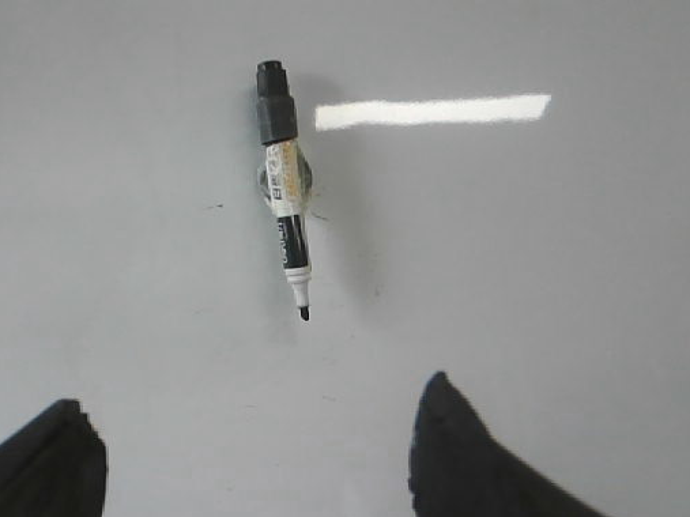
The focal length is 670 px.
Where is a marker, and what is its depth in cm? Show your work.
Pixel: (276, 112)
Edge pixels: (270, 61), (302, 319)
Size in pixels = √((302 − 270)² + (319 − 61)²) = 260 px
True size ≈ 13.6 cm
Distance from the camera = focal length × true size / size in pixels = 670 × 13.6 / 260 = 35.0 cm
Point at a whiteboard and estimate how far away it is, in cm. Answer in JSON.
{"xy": [53, 230], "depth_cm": 38.2}
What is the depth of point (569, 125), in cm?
36.5
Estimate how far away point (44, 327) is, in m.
0.394
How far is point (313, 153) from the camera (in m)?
0.371
